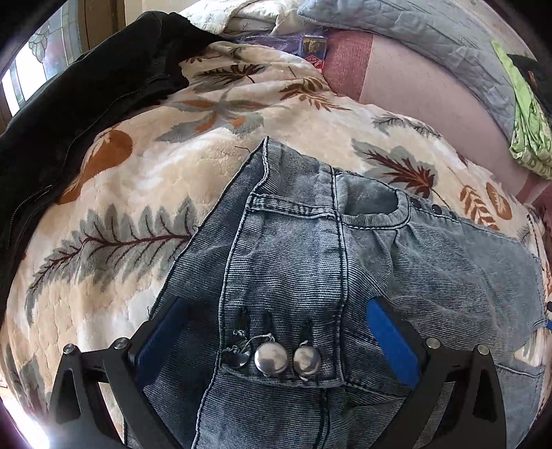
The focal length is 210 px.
[request] Given 8.7 inches, is the leaf-print blanket at (137, 193) nearer the camera than that? (yes/no)
[reply] Yes.
[request] I need to know which is nearer the camera, the point at (248, 93) or the point at (390, 239).
[reply] That's the point at (390, 239).
[request] Which sits further from the lens, the point at (125, 245) or the point at (353, 128)?
[reply] The more distant is the point at (353, 128).
[request] ok so the point at (355, 76) and the point at (443, 294), which one is further away from the camera in this shot
[reply] The point at (355, 76) is farther.
